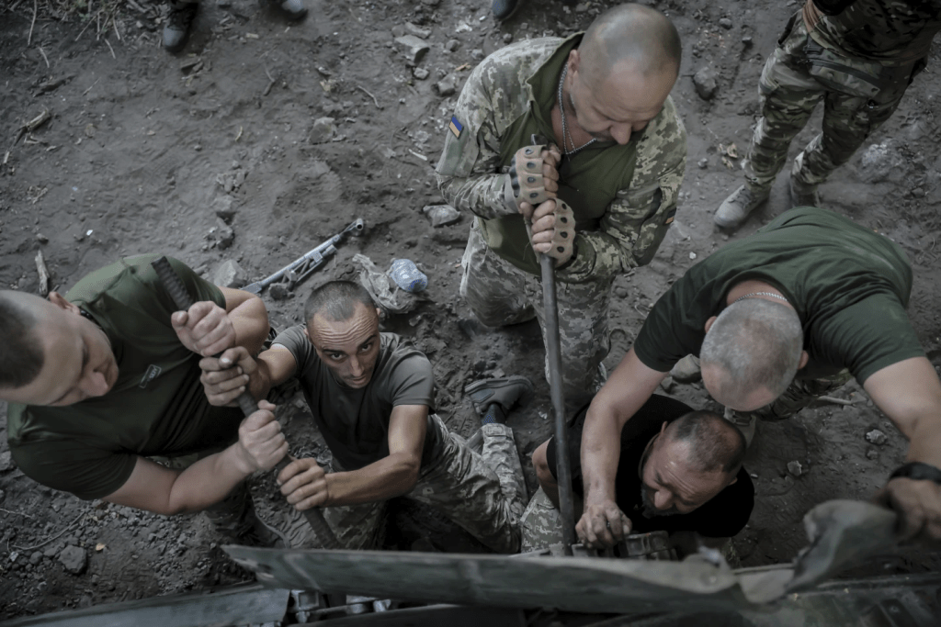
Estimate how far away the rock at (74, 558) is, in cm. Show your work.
Edge pixels: (73, 545), (73, 574)
Physical size ≈ 15.7 cm
Size in the image = 574 − 545 = 29 px
Focal length ≈ 590 px
Depth = focal length × physical size / size in the image = 590 × 15.7 / 29 = 319.4 cm
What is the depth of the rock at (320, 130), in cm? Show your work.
Edge pixels: (322, 117), (322, 143)
Physical size ≈ 20.5 cm
Size in the image = 143 − 117 = 26 px
Depth = focal length × physical size / size in the image = 590 × 20.5 / 26 = 465.2 cm
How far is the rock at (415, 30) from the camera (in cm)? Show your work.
Edge pixels: (403, 25), (430, 34)
Physical size ≈ 23.7 cm
Size in the image = √((430 − 403)² + (34 − 25)²) = 28 px
Depth = focal length × physical size / size in the image = 590 × 23.7 / 28 = 499.4 cm
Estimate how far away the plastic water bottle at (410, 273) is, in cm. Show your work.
Edge pixels: (394, 260), (423, 290)
Physical size ≈ 27.4 cm
Size in the image = √((423 − 394)² + (290 − 260)²) = 42 px
Depth = focal length × physical size / size in the image = 590 × 27.4 / 42 = 384.9 cm
